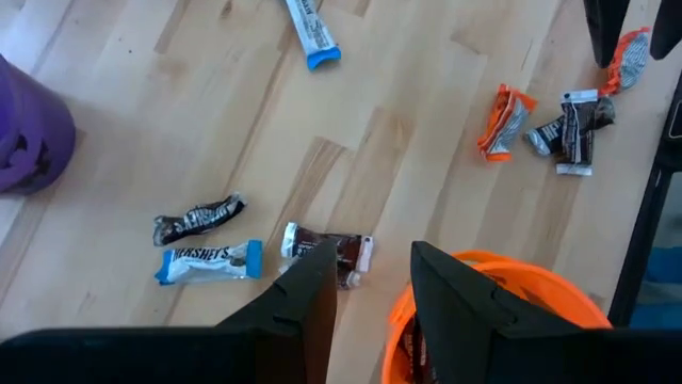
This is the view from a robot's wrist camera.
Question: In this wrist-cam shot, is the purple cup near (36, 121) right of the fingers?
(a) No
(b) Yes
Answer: (a)

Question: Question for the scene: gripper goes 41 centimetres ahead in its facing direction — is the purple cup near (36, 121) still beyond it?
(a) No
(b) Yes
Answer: (a)

